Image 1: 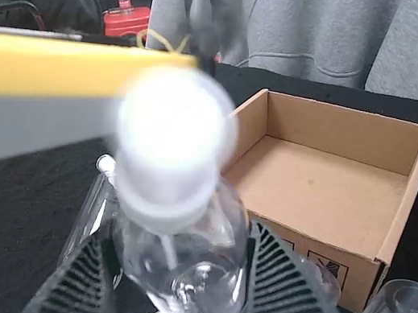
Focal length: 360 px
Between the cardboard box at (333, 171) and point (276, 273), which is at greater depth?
The cardboard box at (333, 171)
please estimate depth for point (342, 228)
28.0 centimeters
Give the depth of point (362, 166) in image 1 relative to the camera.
33.9 centimeters
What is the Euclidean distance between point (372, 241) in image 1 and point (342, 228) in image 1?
2.2 centimeters
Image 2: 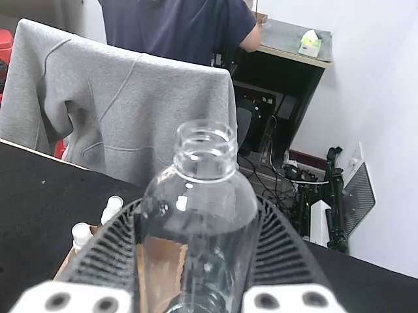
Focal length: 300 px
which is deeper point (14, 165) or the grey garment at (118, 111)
The grey garment at (118, 111)
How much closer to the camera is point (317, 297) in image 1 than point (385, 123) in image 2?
104.0 centimeters
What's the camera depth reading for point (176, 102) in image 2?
66.5 centimeters
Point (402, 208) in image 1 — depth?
22.3 centimeters
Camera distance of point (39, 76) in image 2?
73.8 centimeters
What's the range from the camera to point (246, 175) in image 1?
34.0 centimeters
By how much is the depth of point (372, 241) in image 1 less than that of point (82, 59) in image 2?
40.2 centimeters
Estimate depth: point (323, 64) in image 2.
135.7 centimeters
